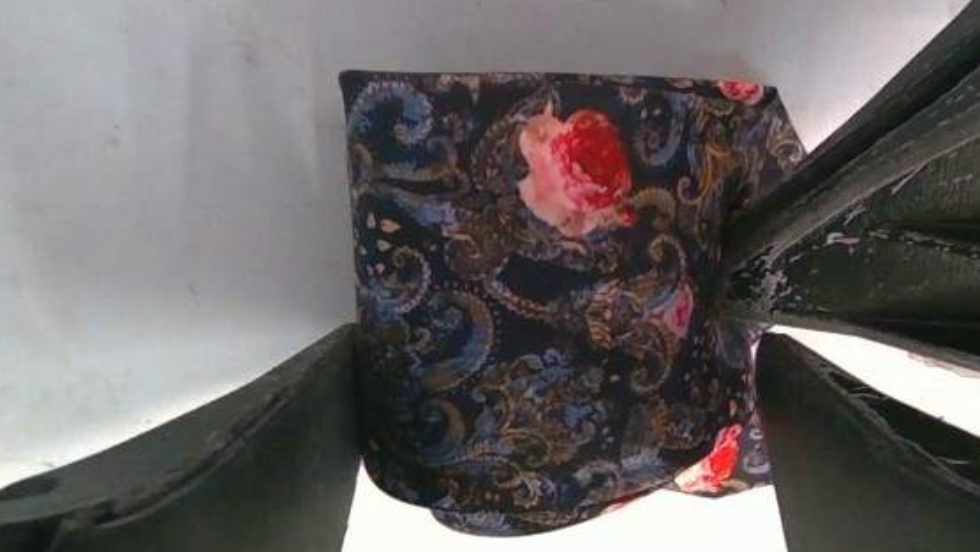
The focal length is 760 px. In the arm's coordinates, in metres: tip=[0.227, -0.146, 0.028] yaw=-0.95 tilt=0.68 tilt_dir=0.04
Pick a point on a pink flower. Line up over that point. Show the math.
Pink flower: at (573, 189)
Spot straight below the gripper: (558, 347)
Gap right in the picture ~ -0.008 m
Gap up in the picture ~ 0.037 m
Picture right, in the arm's axes = (cos(yaw), sin(yaw)) = (cos(-0.95), sin(-0.95)) = (0.582, -0.813)
Picture up, in the arm's axes = (-sin(yaw), cos(yaw)) = (0.813, 0.582)
Move = gap right * picture right + gap up * picture up = -0.008 * (0.582, -0.813) + 0.037 * (0.813, 0.582) = (0.025, 0.028) m
New position = tip + move = (0.227, -0.146) + (0.025, 0.028) = (0.252, -0.118) m
Distance to move = sqrt(0.025**2 + 0.028**2) = 0.038 m
Lined up to begin with (within 0.02 m)? 0.038 >= 0.02, so no
